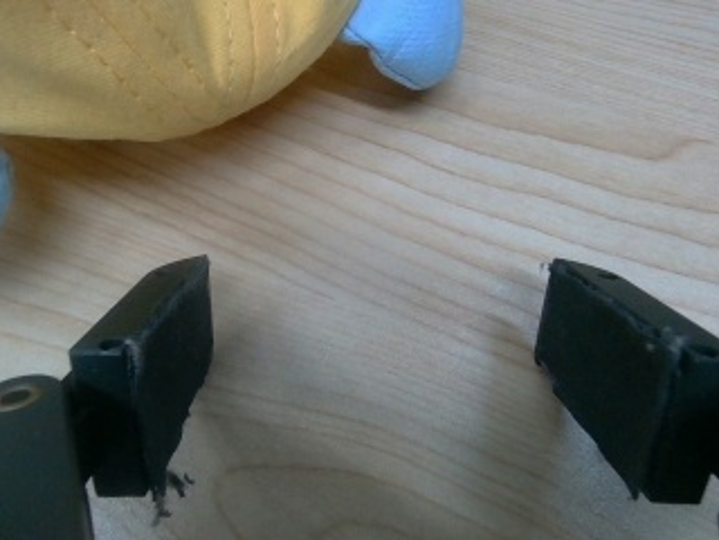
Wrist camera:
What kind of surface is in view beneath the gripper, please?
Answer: A light wood-grain surface.
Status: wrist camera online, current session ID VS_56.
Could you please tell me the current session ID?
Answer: The current session ID is VS_56.
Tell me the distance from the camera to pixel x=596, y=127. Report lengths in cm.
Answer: About 14.7cm.
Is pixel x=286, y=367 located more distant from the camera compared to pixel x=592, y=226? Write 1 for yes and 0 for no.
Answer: 0
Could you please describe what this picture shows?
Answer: Two black gripper jaws are held open above a light wood-grain surface, with a soft yellow and blue fabric object partly visible at the top left.
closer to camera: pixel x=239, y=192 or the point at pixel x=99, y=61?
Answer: The point at pixel x=99, y=61.
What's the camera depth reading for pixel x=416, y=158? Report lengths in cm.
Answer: About 13.8cm.
